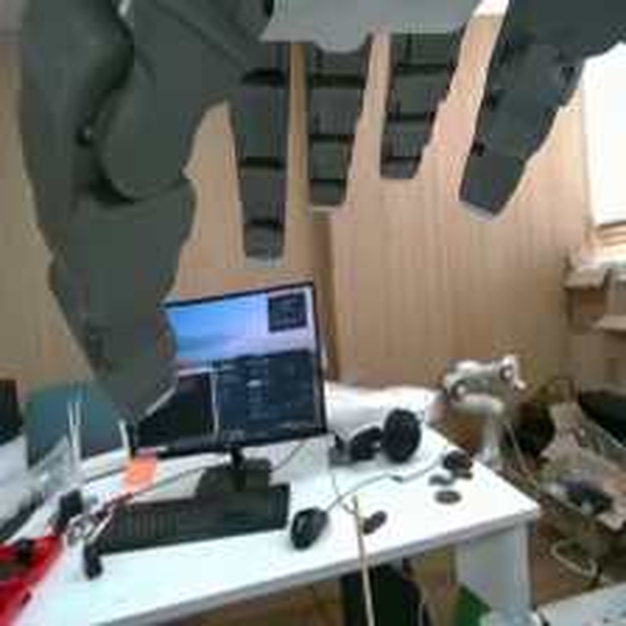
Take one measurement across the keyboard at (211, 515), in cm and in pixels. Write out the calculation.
True size ≈ 41.6 cm
Edge pixels: (102, 531), (285, 505)
Size in the image = √((285 - 102)² + (531 - 505)²) = 185 px
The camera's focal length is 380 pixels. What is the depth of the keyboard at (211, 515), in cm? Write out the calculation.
Depth = focal length × true size / size in the image = 380 × 41.6 / 185 = 85.4 cm
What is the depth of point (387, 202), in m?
2.590
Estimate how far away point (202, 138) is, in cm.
251.3
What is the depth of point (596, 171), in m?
2.924
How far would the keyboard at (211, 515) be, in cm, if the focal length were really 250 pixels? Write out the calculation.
Depth = focal length × true size / size in the image = 250 × 41.6 / 185 = 56.2 cm
